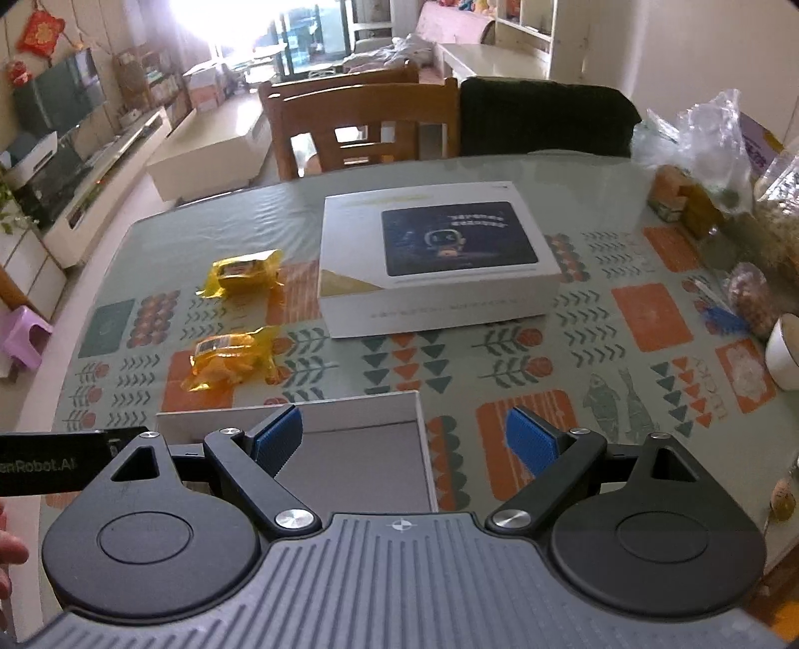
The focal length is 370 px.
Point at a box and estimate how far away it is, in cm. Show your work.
Location: (437, 255)
Endpoints: (320, 268), (548, 245)
Size in pixels = √((548 − 320)² + (268 − 245)²) = 229 px
Real size ≈ 24.9 cm
Depth = focal length × real size / size in pixels = 370 × 24.9 / 229 = 40.2 cm
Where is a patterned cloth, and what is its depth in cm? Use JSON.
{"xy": [625, 359], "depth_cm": 37.3}
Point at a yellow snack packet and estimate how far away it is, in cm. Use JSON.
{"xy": [242, 273], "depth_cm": 44.0}
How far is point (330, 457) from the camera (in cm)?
32.1
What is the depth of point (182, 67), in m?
2.842
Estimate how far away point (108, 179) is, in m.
2.029
